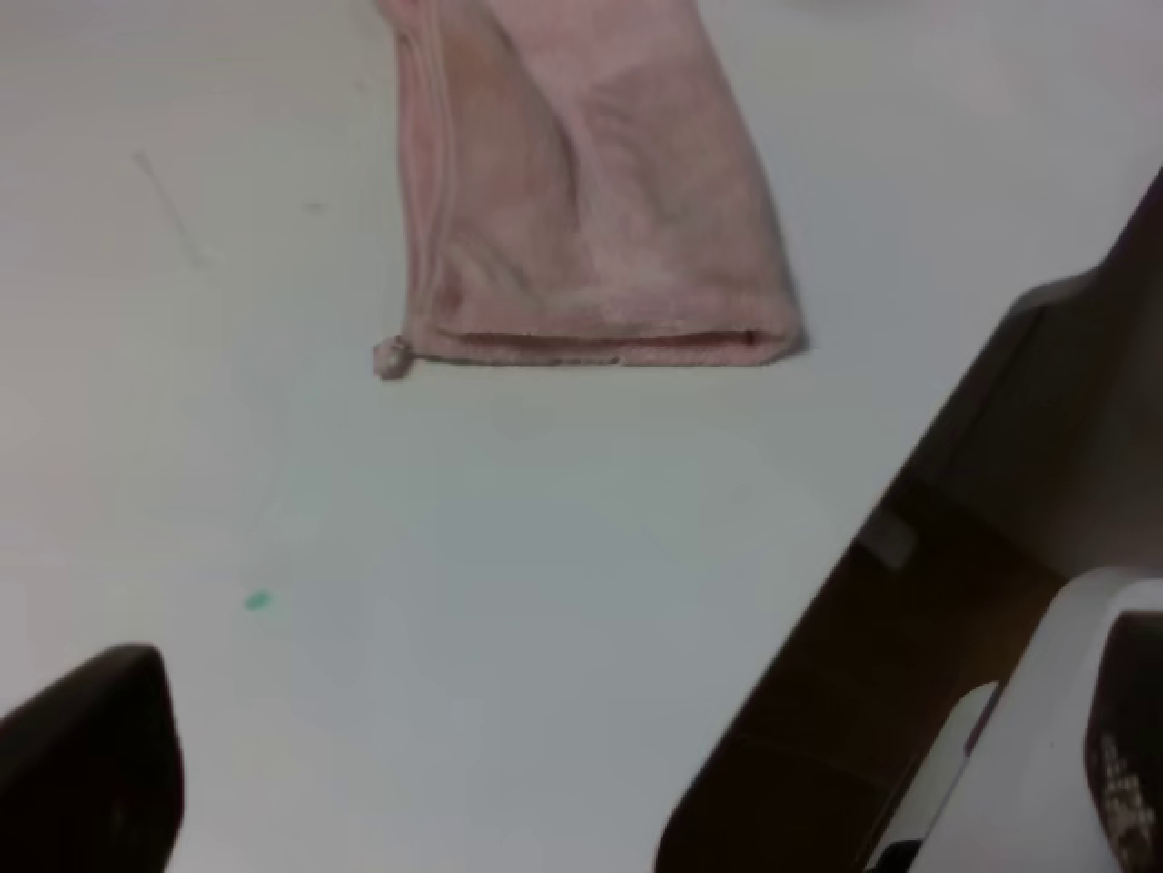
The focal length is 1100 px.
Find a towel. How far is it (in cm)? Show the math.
Pixel: (587, 204)
Edge pixels: (404, 189), (765, 189)
Apparent size = 765 - 404 = 361 px
Physical size ≈ 17.0 cm
Depth = focal length × physical size / apparent size = 1100 × 17.0 / 361 = 51.8 cm
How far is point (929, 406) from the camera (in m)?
0.493
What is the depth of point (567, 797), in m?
0.381
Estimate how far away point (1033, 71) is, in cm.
63.6
